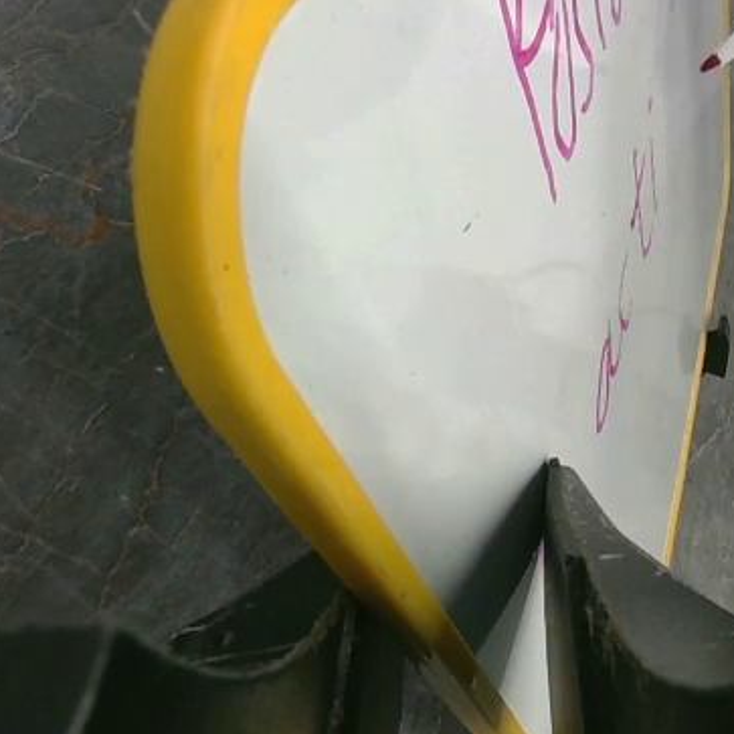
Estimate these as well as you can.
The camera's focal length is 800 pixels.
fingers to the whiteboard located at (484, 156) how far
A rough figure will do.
Measured from the fingertips, the whiteboard located at (484, 156) is 7 cm away.
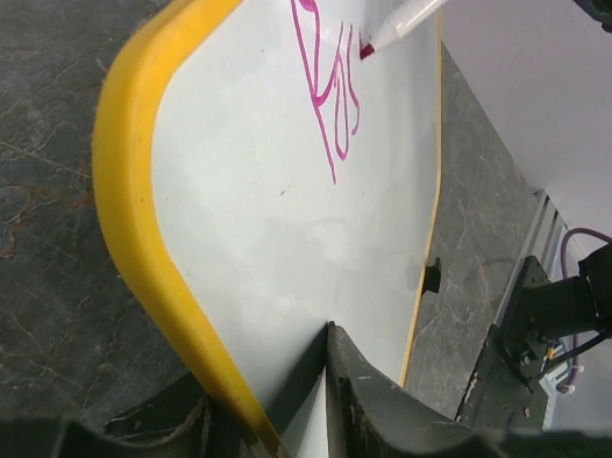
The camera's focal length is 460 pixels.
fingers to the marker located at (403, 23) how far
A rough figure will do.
Measured from the fingertips, the marker located at (403, 23) is 12 cm away.
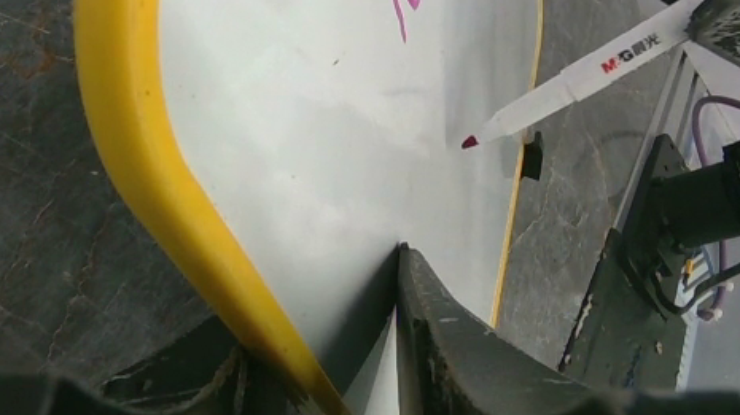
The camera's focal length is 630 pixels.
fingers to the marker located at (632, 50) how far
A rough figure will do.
Measured from the fingertips, the marker located at (632, 50) is 9 cm away.
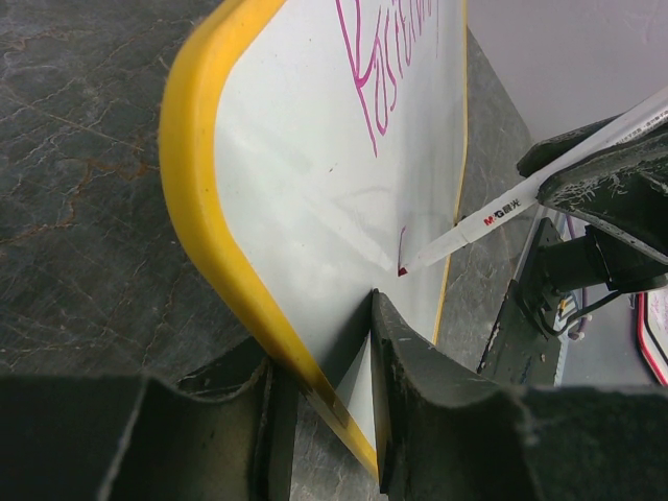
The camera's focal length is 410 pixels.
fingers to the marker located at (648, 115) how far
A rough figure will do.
Measured from the fingertips, the marker located at (648, 115) is 13 cm away.
